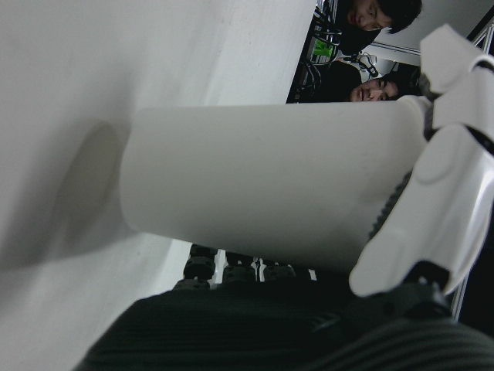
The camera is 4 in above the work surface.
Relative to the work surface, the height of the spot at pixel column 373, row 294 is 4 in.
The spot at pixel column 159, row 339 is 3 in above the work surface.
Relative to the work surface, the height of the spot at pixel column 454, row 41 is 5 in.
